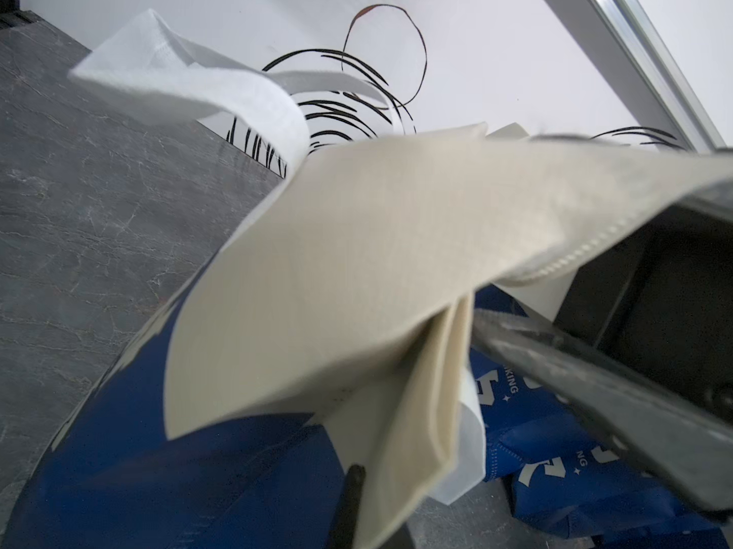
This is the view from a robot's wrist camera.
[request] Under 0.03 meters from the camera, the spot at (466,359)?
1. Yes
2. No
[reply] 2
[request] Could you estimate how far the spot at (573,48) is from the camera?
1. 0.25 meters
2. 0.86 meters
3. 0.47 meters
4. 0.14 meters
[reply] 3
[request] Based on this photo, what's the distance between the spot at (466,359) and the spot at (629,42)?
1. 2.45 meters
2. 1.15 meters
3. 0.54 meters
[reply] 3
